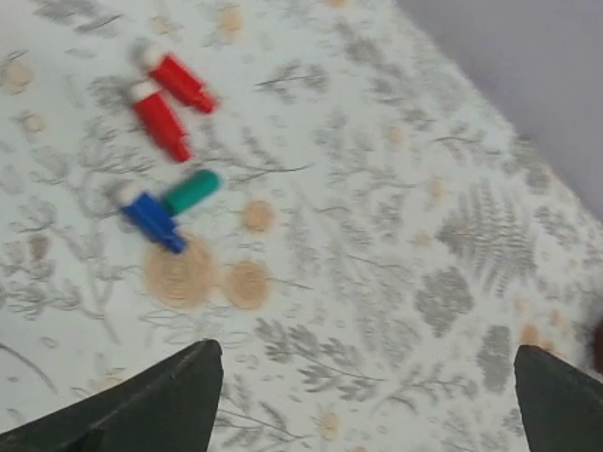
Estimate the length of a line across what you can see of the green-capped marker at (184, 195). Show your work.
Actual size ≈ 3.1 cm
Opposite edges: (165, 208), (216, 174)
Size in the image = √((216 − 165)² + (208 − 174)²) = 61 px
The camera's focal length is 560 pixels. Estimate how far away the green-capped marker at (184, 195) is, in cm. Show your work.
Distance from the camera = focal length × actual size ÷ size in the image = 560 × 3.1 ÷ 61 = 28.5 cm
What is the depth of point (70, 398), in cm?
24.3
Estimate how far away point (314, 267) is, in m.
0.343
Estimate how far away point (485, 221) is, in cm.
47.9
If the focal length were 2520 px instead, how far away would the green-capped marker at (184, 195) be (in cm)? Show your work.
Distance from the camera = focal length × actual size ÷ size in the image = 2520 × 3.1 ÷ 61 = 128.1 cm
